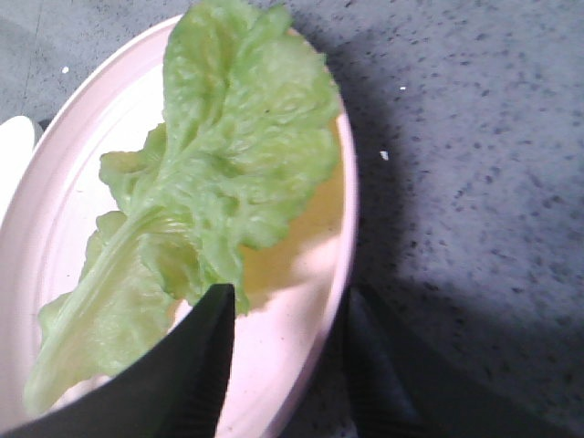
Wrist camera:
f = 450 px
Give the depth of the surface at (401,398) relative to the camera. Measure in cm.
7 cm
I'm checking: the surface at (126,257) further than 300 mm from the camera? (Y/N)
N
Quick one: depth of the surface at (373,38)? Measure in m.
0.18 m
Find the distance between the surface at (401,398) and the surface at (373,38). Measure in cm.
14 cm
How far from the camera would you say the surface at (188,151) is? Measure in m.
0.17 m
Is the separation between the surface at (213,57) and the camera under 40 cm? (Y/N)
Y
